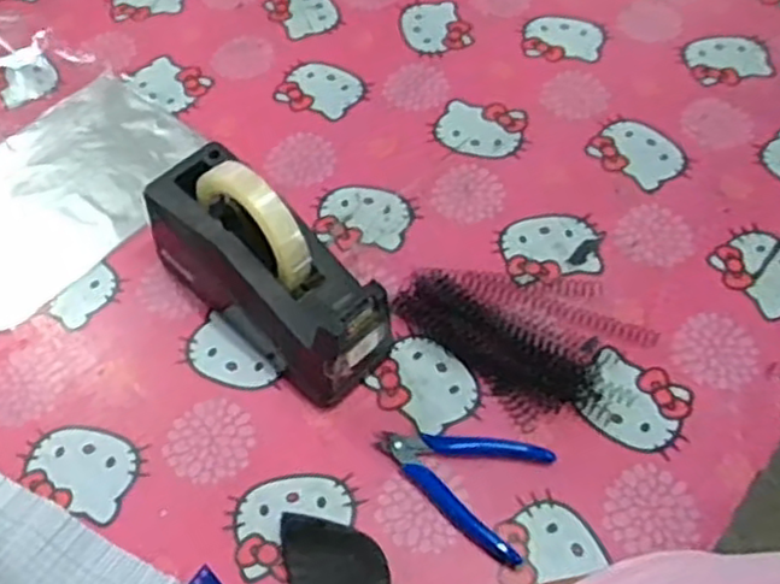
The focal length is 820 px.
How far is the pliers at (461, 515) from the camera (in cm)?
57.5
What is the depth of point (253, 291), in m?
0.577
